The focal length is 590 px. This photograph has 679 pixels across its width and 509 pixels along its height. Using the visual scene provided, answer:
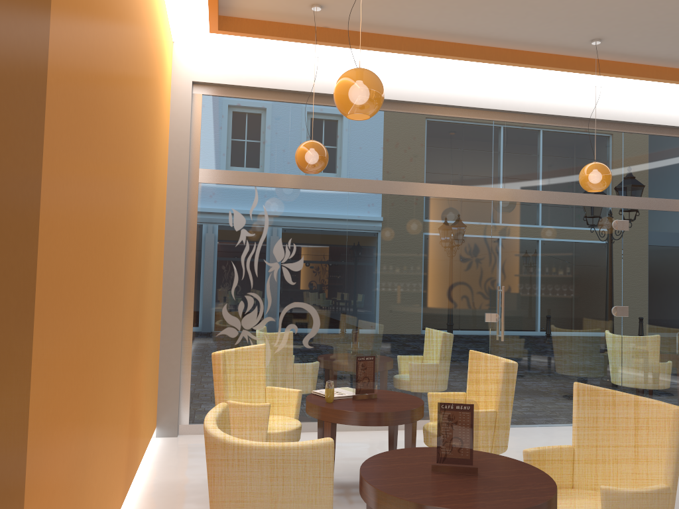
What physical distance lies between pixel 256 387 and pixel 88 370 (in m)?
2.29

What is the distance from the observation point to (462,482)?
2.56 m

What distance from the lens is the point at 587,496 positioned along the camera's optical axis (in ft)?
9.99

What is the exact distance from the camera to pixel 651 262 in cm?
690

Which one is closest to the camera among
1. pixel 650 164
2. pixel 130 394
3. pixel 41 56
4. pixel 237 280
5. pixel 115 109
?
pixel 41 56

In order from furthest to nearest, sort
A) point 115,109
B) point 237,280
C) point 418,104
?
1. point 418,104
2. point 237,280
3. point 115,109

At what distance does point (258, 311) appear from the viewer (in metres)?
5.97

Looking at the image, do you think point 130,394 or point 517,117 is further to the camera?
point 517,117

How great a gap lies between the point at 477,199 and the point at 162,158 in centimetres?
336

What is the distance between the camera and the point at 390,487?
2476mm

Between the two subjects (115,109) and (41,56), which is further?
(115,109)

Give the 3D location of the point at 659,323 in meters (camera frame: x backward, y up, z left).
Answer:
(-6.89, -0.80, -3.75)

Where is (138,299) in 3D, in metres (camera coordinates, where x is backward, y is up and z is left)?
(-4.08, -0.31, 1.39)

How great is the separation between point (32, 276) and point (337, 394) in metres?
2.93

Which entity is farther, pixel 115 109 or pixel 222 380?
pixel 222 380

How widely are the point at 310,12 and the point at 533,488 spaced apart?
445 cm

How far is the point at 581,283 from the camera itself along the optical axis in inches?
264

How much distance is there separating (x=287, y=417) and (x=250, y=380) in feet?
1.37

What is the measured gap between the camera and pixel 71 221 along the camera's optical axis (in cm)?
218

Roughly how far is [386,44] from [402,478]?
445cm

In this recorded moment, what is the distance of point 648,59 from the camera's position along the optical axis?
20.5 ft

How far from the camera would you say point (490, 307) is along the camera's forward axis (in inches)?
255

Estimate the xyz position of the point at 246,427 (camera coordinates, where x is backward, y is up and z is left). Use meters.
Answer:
(-4.10, -1.21, 0.65)
